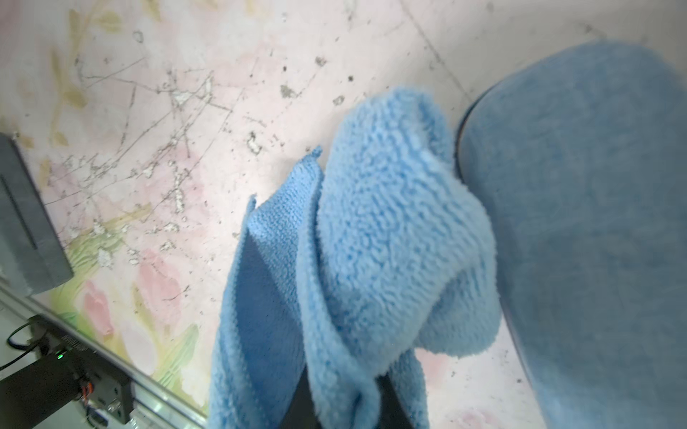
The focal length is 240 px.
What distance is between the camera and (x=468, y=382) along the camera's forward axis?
5.56 inches

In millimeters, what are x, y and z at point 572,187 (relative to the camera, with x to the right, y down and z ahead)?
(76, -8, 78)

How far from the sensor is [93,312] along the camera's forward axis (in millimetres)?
287

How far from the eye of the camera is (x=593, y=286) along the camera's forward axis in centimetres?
8.1

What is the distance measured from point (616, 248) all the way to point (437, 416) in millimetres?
139

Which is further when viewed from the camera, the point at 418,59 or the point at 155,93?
the point at 155,93

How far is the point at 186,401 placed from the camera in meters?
0.260

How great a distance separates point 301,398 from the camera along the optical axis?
6.3 cm

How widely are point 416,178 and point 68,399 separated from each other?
0.495m

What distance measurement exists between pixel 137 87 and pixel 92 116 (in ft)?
0.222

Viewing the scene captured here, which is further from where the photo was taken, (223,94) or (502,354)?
(223,94)

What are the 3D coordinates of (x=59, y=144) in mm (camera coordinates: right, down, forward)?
(-271, -61, 232)

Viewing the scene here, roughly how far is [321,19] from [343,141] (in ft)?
0.297

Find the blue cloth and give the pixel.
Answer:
(371, 241)

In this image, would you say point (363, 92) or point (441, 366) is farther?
point (441, 366)

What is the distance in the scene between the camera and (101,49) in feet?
0.599

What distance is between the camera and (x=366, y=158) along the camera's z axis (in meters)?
0.065

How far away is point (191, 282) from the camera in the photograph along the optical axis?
0.210 m
